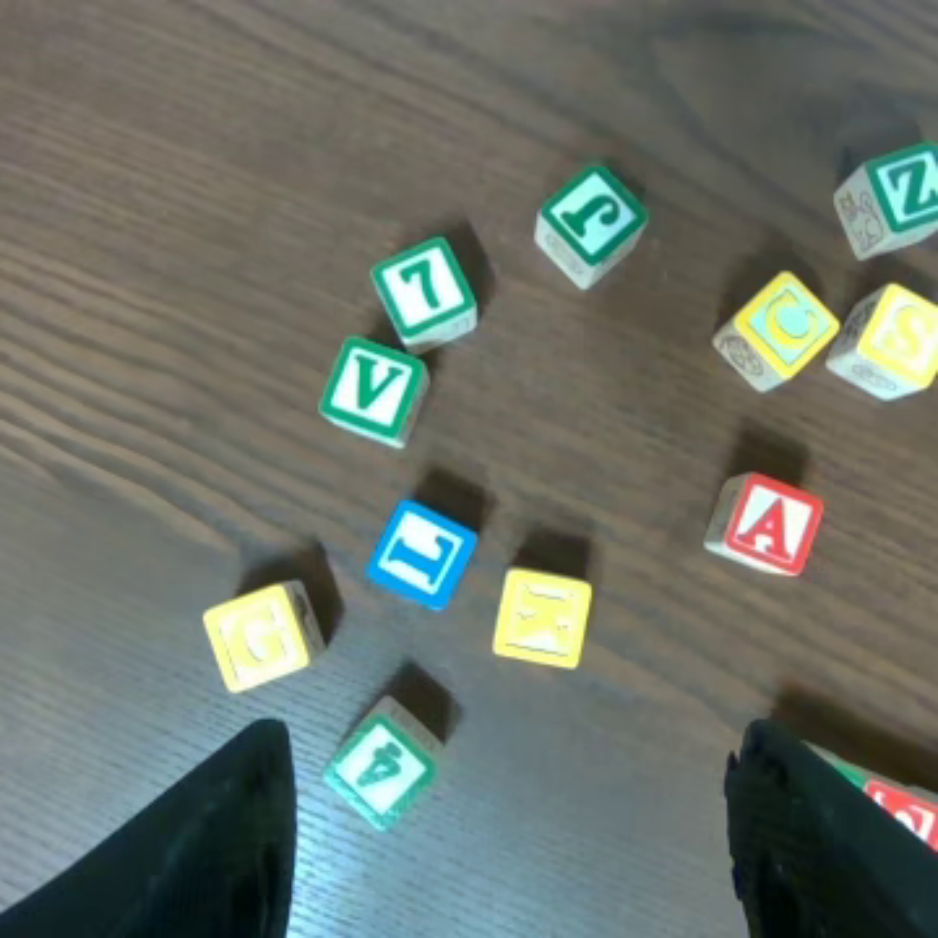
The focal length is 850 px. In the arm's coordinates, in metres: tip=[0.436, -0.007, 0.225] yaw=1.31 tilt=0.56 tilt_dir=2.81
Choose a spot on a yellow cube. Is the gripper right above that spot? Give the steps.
Yellow cube: at (543, 600)
Going straight down, the gripper lands at: (476, 622)
Error right in the picture ≈ 0.023 m
Error up in the picture ≈ 0.009 m
Picture right, in the arm's axes = (cos(yaw), sin(yaw)) = (cos(1.31), sin(1.31)) = (0.258, 0.966)
Picture up, in the arm's axes = (-sin(yaw), cos(yaw)) = (-0.966, 0.258)
Move = error right × picture right + error up × picture up = 0.023 × (0.258, 0.966) + 0.009 × (-0.966, 0.258) = (-0.003, 0.025) m
New position = tip + move = (0.436, -0.007) + (-0.003, 0.025) = (0.433, 0.018) m
Length of the move = √((-0.003)² + 0.025²) = 0.025 m
Lined up (within 0.02 m)? 0.025 ≥ 0.02, so no
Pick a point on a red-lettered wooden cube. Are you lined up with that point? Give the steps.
Red-lettered wooden cube: at (764, 522)
Going straight down, the gripper lands at: (476, 622)
Error right in the picture ≈ 0.102 m
Error up in the picture ≈ 0.038 m
Picture right, in the arm's axes = (cos(yaw), sin(yaw)) = (cos(1.31), sin(1.31)) = (0.258, 0.966)
Picture up, in the arm's axes = (-sin(yaw), cos(yaw)) = (-0.966, 0.258)
Move = error right × picture right + error up × picture up = 0.102 × (0.258, 0.966) + 0.038 × (-0.966, 0.258) = (-0.010, 0.108) m
New position = tip + move = (0.436, -0.007) + (-0.010, 0.108) = (0.426, 0.101) m
Length of the move = √((-0.010)² + 0.108²) = 0.108 m
Lined up (within 0.02 m)? 0.108 ≥ 0.02, so no
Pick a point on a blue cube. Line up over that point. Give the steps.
Blue cube: at (428, 545)
Going straight down, the gripper lands at: (476, 622)
Error right in the picture ≈ -0.017 m
Error up in the picture ≈ 0.028 m
Picture right, in the arm's axes = (cos(yaw), sin(yaw)) = (cos(1.31), sin(1.31)) = (0.258, 0.966)
Picture up, in the arm's axes = (-sin(yaw), cos(yaw)) = (-0.966, 0.258)
Move = error right × picture right + error up × picture up = -0.017 × (0.258, 0.966) + 0.028 × (-0.966, 0.258) = (-0.031, -0.009) m
New position = tip + move = (0.436, -0.007) + (-0.031, -0.009) = (0.405, -0.016) m
Length of the move = √((-0.031)² + (-0.009)²) = 0.032 m
Already lined up (within 0.02 m)? 0.032 ≥ 0.02, so no
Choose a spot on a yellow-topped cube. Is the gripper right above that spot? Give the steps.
Yellow-topped cube: at (780, 329)
Going straight down, the gripper lands at: (476, 622)
Error right in the picture ≈ 0.108 m
Error up in the picture ≈ 0.107 m
Picture right, in the arm's axes = (cos(yaw), sin(yaw)) = (cos(1.31), sin(1.31)) = (0.258, 0.966)
Picture up, in the arm's axes = (-sin(yaw), cos(yaw)) = (-0.966, 0.258)
Move = error right × picture right + error up × picture up = 0.108 × (0.258, 0.966) + 0.107 × (-0.966, 0.258) = (-0.075, 0.132) m
New position = tip + move = (0.436, -0.007) + (-0.075, 0.132) = (0.361, 0.125) m
Length of the move = √((-0.075)² + 0.132²) = 0.152 m
Lined up (within 0.02 m)? 0.152 ≥ 0.02, so no
